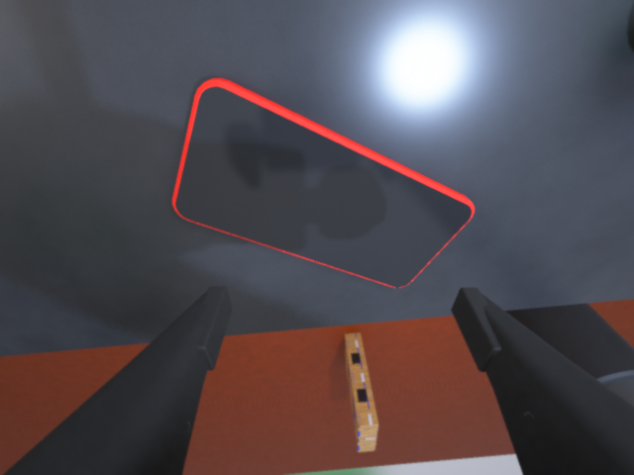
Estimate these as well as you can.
(1) Compare the depth of pixel (x=16, y=363) and the phone @ (x=309, y=189); which is closer to the camera? Tell me briefly.
Solution: The phone @ (x=309, y=189), I think.
(2) Between pixel (x=295, y=282) and pixel (x=600, y=291), what's the distance? (Unit: cm) Tell me briefly.
Solution: Estimated: 24 centimetres.
(3) Find the depth of pixel (x=600, y=291). (Unit: cm) Tell me briefly.
Solution: 23 centimetres or so.
(4) Say whether pixel (x=68, y=58) sits closer to the lens than pixel (x=170, y=202) does.
Solution: yes
(5) Tell me the distance from the camera to pixel (x=295, y=282). (Unit: cm) Tell me briefly.
Solution: I'd say 20 centimetres.
(6) Camera distance of pixel (x=472, y=255)? (Unit: cm) Tell me briefly.
Solution: Close to 20 centimetres.
(7) camera to pixel (x=549, y=282) distance pls
(Unit: cm) Tell me briefly.
Solution: Around 22 centimetres.
(8) What's the distance between the phone @ (x=309, y=189) and pixel (x=549, y=282)? (Unit: cm) Tell me briefly.
Solution: About 20 centimetres, straight-line.
